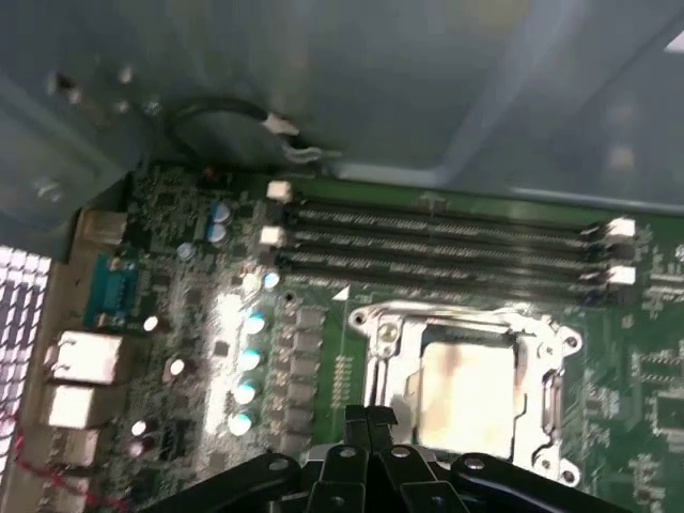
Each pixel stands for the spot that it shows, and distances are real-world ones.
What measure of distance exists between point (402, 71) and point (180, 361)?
0.455 ft

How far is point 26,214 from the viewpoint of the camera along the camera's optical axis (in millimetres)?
131

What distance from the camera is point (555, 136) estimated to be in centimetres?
14.5

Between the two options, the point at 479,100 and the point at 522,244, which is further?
the point at 522,244

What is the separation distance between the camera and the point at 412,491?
0.090 metres

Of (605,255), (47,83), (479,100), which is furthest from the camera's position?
(605,255)

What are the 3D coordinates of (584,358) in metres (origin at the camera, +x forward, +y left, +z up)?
(0.187, -0.109, -0.043)

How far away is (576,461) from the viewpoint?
0.590 ft

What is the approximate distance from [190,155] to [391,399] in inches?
5.20

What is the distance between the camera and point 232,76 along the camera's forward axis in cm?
13.4

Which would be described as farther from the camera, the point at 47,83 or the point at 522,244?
the point at 522,244

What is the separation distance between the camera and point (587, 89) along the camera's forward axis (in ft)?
0.387

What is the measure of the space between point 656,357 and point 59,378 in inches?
9.82

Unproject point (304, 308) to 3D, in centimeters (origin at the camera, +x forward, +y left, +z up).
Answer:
(18.8, 1.6, -2.0)

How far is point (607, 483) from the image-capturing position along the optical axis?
0.585 feet

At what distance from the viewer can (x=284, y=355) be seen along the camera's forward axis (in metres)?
0.186

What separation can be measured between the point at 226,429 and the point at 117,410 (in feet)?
0.150
